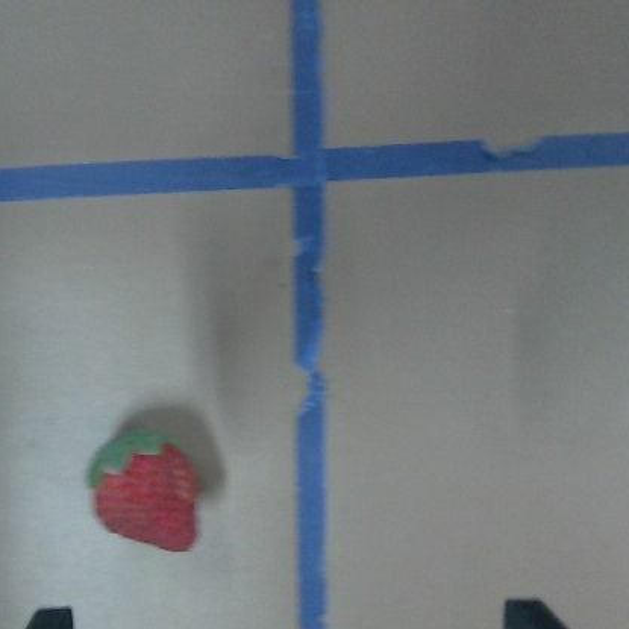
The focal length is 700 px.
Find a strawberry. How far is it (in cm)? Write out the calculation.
Pixel: (143, 478)
Edges: (141, 542), (145, 431)
Size in pixels = sqrt((145 - 141)^2 + (542 - 431)^2) = 111 px
Physical size: about 3.2 cm
Depth = focal length * physical size / size in pixels = 700 * 3.2 / 111 = 20.2 cm
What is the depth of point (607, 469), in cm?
23.1
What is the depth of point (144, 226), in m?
0.21
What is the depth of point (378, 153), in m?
0.21
